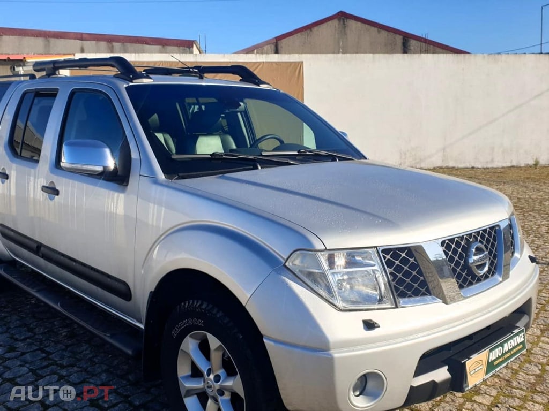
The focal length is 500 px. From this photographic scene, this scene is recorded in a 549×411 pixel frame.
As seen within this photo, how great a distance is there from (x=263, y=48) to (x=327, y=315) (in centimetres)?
1945

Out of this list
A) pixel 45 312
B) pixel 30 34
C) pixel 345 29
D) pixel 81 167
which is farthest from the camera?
pixel 345 29

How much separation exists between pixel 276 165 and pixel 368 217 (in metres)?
0.97

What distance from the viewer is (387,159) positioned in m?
14.2

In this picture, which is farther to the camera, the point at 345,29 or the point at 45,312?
the point at 345,29

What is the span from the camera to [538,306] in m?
4.20

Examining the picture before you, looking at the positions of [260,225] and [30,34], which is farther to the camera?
[30,34]

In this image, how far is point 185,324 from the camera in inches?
90.5

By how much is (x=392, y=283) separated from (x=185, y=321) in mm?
951

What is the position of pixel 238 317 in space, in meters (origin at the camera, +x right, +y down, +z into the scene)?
(-0.15, 0.46, 2.07)

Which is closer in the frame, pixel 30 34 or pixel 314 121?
pixel 314 121

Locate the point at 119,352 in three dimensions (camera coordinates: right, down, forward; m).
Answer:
(-1.07, 1.01, 3.47)

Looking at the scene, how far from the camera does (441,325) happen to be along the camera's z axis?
78.8 inches

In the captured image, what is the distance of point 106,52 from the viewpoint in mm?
17188

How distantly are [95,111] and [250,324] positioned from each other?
188cm

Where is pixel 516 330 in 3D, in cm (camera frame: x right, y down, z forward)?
(116, 60, 241)

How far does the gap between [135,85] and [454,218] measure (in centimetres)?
202

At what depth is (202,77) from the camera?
3.68 meters

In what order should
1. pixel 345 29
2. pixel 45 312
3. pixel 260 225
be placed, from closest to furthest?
pixel 260 225, pixel 45 312, pixel 345 29

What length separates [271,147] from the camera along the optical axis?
3330 millimetres

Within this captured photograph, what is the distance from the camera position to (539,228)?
6.94 metres

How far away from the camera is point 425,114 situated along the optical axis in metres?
14.1

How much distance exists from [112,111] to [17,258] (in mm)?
1772
